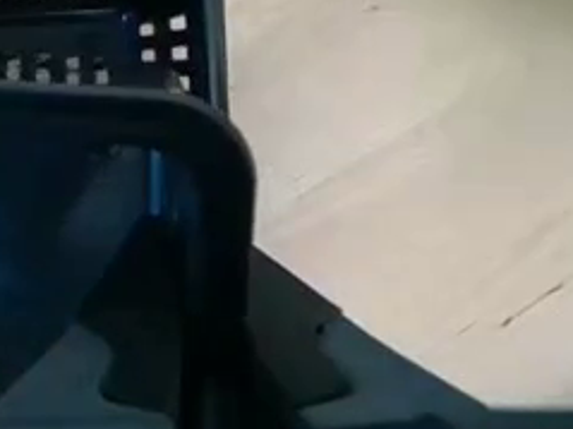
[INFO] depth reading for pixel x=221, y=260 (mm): 83
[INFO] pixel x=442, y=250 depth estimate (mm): 243
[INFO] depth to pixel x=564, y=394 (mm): 260
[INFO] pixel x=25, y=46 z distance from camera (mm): 181
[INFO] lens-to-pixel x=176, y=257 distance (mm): 91
